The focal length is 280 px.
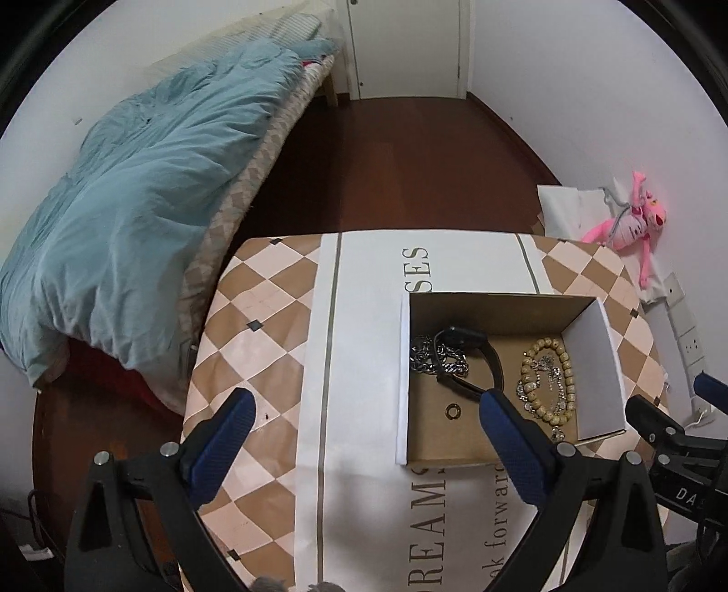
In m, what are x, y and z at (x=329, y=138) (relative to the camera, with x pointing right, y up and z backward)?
(-0.205, 0.981, -1.384)

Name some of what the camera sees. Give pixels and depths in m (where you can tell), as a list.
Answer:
- small ring [453, 410]
- blue duvet [136, 205]: 0.231 m
- wooden bead bracelet [566, 364]
- silver chain necklace [544, 378]
- open cardboard box [406, 378]: 0.171 m
- table [264, 318]: 0.287 m

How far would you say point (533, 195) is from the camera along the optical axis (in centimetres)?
102.8

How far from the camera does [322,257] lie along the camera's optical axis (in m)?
0.32

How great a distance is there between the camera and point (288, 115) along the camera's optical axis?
26.70 inches

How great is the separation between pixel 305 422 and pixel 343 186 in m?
1.08

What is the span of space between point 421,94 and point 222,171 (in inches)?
83.03

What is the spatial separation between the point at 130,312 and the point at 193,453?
10.24 inches

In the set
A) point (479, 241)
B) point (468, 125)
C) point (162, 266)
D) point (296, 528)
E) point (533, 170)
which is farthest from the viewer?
point (468, 125)

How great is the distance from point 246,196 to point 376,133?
1242mm

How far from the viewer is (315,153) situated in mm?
1302

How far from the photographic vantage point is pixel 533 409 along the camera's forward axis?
0.688 feet

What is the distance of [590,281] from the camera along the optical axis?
0.27 m

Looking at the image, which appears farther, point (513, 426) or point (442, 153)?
point (442, 153)

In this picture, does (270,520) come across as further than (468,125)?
No

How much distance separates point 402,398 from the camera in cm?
16.5

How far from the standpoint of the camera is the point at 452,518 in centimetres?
17.4

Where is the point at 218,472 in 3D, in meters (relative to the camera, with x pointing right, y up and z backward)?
(-0.049, -0.054, -0.072)
